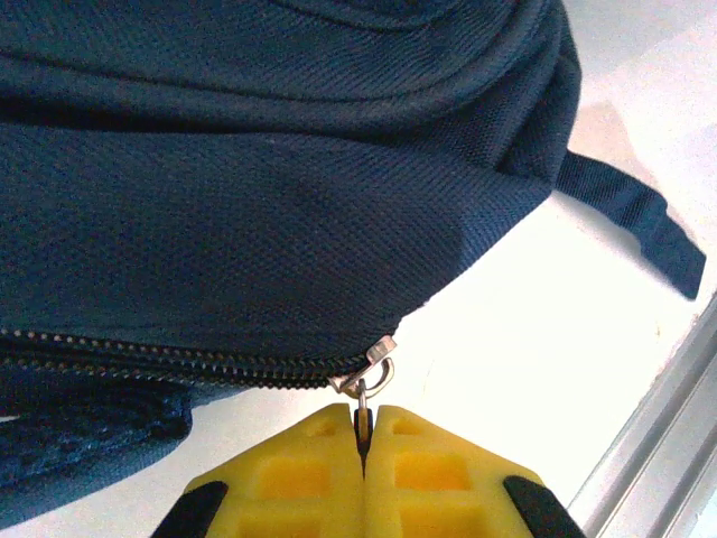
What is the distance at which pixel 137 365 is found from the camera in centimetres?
8.9

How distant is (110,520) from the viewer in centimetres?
11.9

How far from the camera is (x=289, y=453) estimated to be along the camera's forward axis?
0.072 meters

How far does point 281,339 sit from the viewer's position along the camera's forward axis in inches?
3.56

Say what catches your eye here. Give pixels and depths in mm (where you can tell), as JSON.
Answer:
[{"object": "slider", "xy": [378, 361]}, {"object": "rail", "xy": [662, 450], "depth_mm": 199}]

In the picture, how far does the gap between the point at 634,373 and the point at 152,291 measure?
0.671 feet

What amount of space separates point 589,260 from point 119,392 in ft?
0.606

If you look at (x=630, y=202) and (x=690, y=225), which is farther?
(x=690, y=225)

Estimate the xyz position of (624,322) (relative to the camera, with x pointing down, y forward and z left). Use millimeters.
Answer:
(25, 197, -120)

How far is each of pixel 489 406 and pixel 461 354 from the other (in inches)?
0.92

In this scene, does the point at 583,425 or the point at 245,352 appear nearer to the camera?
the point at 245,352

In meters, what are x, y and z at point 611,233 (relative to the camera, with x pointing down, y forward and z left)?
(-0.015, 0.199, -0.115)

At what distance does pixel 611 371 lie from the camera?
0.191m

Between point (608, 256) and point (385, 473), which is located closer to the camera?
point (385, 473)

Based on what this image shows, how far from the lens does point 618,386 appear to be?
19.2 cm

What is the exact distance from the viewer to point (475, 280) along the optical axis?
17.0 cm

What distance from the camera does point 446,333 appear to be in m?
0.163

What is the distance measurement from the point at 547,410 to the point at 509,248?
67 mm
